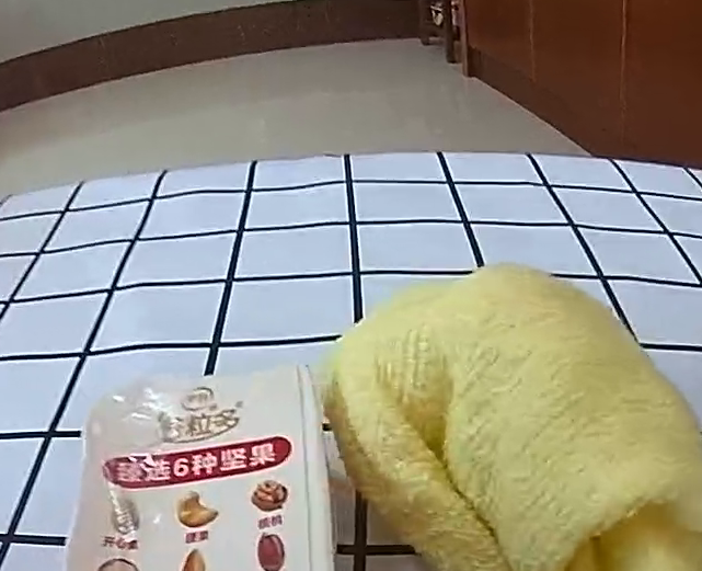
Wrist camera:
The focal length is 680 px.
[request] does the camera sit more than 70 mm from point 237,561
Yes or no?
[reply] yes
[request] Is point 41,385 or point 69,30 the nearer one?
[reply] point 41,385
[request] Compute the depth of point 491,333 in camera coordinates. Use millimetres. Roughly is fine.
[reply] 119
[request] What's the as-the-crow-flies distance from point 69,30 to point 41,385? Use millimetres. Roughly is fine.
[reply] 2324
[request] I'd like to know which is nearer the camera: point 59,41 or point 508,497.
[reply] point 508,497
